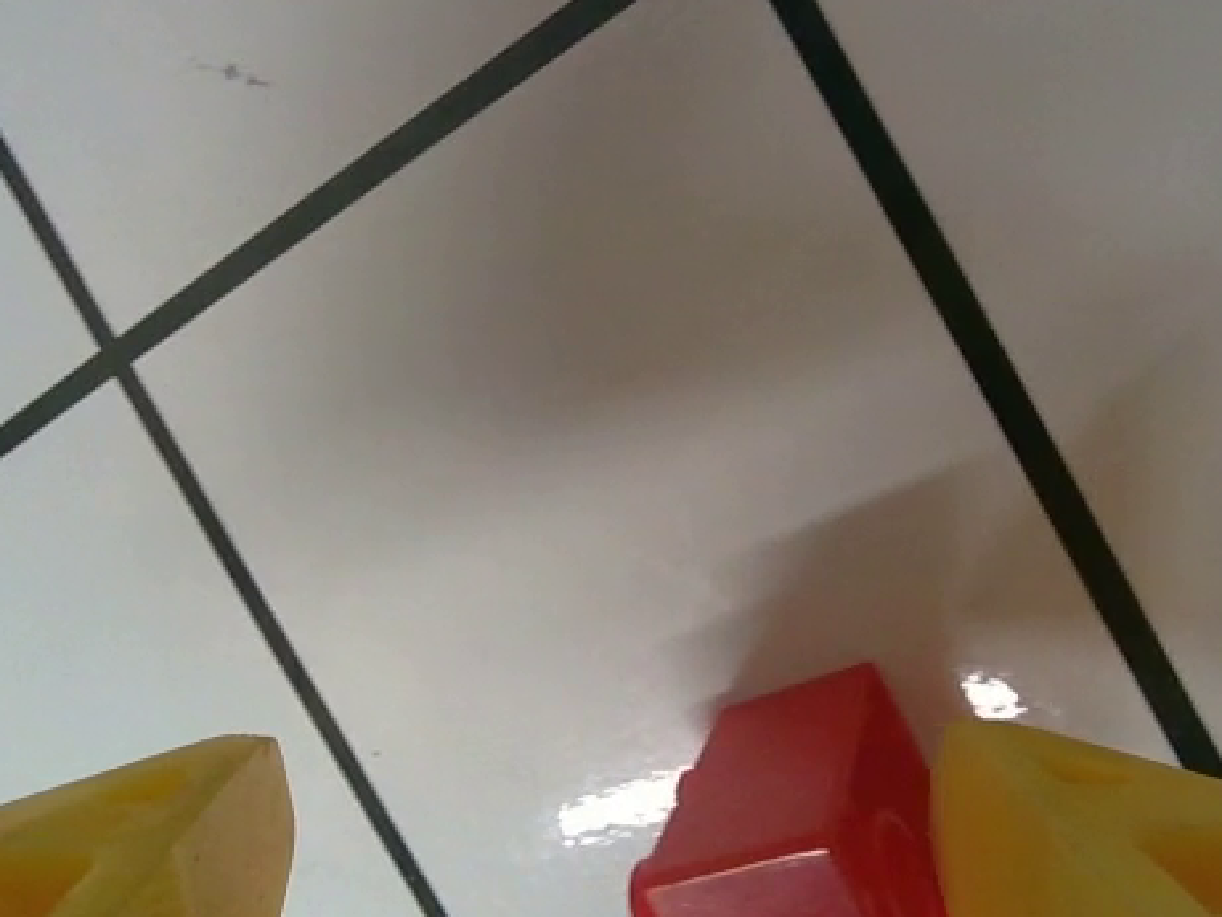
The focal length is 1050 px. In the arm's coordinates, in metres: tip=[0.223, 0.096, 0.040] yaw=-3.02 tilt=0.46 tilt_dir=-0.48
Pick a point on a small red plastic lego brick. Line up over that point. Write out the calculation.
Small red plastic lego brick: pixel (796, 867)
Where the gripper would land: (703, 643)
Gap right in the picture ≈ 0.018 m
Gap up in the picture ≈ -0.005 m
Picture right, in the arm's axes = (cos(yaw), sin(yaw)) = (cos(-3.02), sin(-3.02)) = (-0.993, -0.121)
Picture up, in the arm's axes = (-sin(yaw), cos(yaw)) = (0.121, -0.993)
Move = gap right * picture right + gap up * picture up = 0.018 * (-0.993, -0.121) + (-0.005) * (0.121, -0.993) = (-0.018, 0.003) m
Goal = tip + move = (0.223, 0.096) + (-0.018, 0.003) = (0.205, 0.099) m
Distance to move = sqrt((-0.018)^2 + 0.003^2) = 0.018 m
Lined up to begin with (within 0.02 m)? 0.018 < 0.02, so yes
